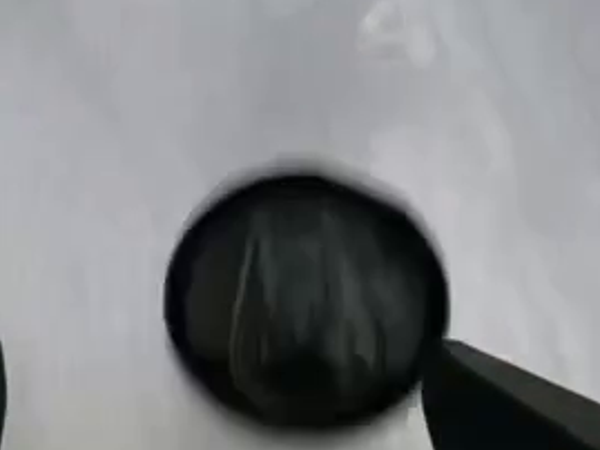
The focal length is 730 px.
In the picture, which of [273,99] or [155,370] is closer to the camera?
[155,370]

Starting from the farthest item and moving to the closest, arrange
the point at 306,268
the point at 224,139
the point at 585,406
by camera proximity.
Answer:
the point at 224,139 → the point at 306,268 → the point at 585,406

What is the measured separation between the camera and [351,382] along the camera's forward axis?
0.133 meters

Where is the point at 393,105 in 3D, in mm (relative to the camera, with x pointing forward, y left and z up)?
(320, -37, 50)

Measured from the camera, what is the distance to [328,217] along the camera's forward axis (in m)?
0.145

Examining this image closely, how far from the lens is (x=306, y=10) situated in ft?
1.093

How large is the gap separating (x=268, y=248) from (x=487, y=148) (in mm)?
194

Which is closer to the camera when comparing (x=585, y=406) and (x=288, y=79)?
(x=585, y=406)

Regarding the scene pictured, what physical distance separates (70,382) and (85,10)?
0.175 meters

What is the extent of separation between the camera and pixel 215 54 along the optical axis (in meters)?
0.327

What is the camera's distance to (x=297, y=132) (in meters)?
0.317

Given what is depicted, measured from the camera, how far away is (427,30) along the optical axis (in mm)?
330

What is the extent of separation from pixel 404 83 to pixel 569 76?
65 millimetres

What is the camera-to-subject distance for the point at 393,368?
5.24 inches

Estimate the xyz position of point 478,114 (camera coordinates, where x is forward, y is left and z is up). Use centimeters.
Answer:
(31.9, -7.1, 4.5)

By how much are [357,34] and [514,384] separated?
258mm

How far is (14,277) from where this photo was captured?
297 mm

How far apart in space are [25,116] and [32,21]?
50 millimetres

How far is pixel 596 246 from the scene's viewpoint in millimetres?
304

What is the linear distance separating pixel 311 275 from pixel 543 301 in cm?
18.2

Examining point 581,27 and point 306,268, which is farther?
point 581,27

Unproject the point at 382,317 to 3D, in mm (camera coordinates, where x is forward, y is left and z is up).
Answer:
(138, -14, -17)

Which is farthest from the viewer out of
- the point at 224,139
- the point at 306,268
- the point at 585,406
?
the point at 224,139
